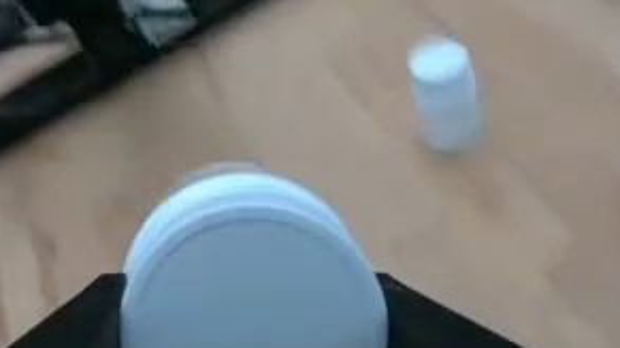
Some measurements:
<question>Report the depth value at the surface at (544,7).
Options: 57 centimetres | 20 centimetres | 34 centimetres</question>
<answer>57 centimetres</answer>
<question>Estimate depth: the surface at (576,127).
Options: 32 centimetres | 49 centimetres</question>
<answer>49 centimetres</answer>
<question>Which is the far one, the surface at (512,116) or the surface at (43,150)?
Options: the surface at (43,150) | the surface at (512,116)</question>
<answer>the surface at (43,150)</answer>
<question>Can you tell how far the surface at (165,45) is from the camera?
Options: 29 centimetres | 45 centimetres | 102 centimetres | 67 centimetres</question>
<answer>67 centimetres</answer>
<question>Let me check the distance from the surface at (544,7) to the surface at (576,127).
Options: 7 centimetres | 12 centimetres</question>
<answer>12 centimetres</answer>
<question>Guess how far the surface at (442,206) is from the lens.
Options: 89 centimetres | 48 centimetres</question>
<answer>48 centimetres</answer>
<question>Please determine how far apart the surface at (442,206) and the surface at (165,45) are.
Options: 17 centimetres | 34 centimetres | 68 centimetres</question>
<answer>34 centimetres</answer>
